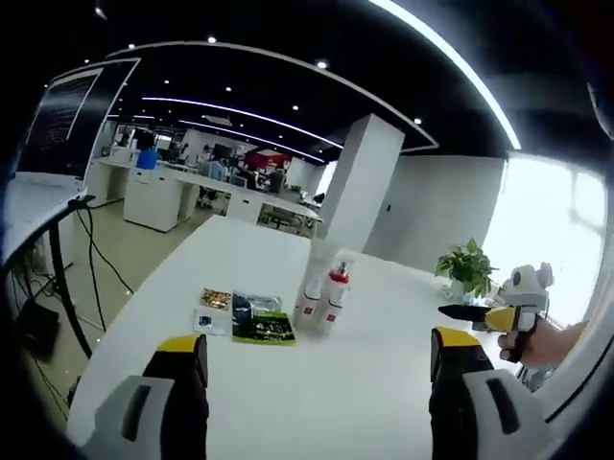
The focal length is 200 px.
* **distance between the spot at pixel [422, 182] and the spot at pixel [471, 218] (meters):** 1.2
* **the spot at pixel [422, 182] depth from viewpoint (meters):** 3.0
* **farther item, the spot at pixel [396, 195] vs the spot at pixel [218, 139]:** spot at pixel [218, 139]
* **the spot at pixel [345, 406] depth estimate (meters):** 0.2
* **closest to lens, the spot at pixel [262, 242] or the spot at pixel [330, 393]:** spot at pixel [330, 393]
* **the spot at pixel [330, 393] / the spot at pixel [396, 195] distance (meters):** 3.8
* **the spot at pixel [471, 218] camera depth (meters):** 2.1
